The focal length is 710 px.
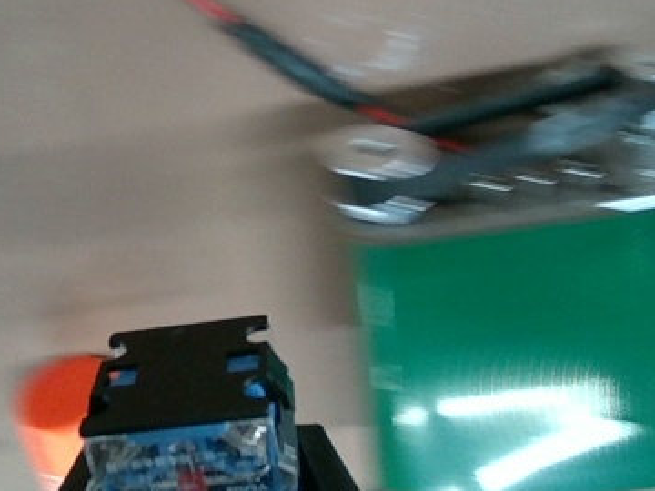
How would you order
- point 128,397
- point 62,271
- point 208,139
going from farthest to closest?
point 62,271 > point 208,139 > point 128,397

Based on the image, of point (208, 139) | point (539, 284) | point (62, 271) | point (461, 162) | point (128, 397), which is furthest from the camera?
point (62, 271)

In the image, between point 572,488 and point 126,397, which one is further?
point 572,488

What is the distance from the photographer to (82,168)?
266 millimetres

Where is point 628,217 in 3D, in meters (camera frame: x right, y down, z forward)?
(0.092, -0.009, 0.225)

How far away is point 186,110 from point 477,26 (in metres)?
0.110

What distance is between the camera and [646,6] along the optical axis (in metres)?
0.257

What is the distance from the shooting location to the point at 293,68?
0.818 feet

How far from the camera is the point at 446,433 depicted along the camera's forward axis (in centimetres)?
27.9

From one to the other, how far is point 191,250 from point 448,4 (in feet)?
0.464

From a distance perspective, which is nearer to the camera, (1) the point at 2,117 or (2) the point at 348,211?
(2) the point at 348,211

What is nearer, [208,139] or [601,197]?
[601,197]

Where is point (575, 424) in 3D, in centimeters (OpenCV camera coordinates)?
(9.3, 6.7, 28.3)

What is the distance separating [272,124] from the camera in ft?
0.872

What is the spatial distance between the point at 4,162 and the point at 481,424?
208mm

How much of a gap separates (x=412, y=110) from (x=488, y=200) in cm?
6.2

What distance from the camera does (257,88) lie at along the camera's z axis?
0.256 metres

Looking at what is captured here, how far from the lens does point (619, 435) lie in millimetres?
289

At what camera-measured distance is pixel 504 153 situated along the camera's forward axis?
22.0 cm

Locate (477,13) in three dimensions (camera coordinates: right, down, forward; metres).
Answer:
(0.053, -0.082, 0.249)

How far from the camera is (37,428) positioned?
0.291m

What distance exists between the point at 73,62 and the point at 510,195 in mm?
156

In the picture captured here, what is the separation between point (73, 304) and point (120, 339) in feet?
0.601
